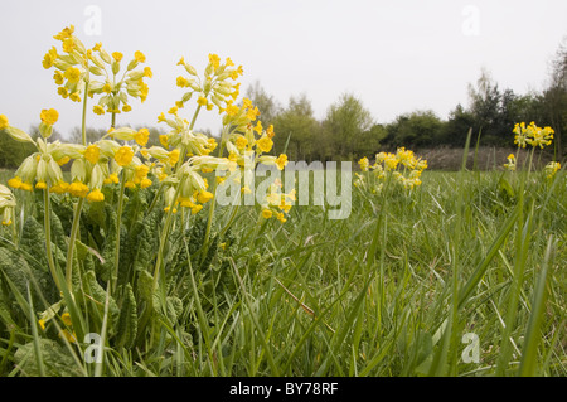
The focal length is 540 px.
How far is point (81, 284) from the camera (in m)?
0.403
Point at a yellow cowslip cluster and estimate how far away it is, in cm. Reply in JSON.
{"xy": [202, 145], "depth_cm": 44.0}
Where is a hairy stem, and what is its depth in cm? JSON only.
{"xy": [117, 232], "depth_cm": 41.0}
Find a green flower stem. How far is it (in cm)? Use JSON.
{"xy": [171, 208], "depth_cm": 39.9}
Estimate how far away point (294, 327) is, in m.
0.418
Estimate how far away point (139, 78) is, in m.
0.453
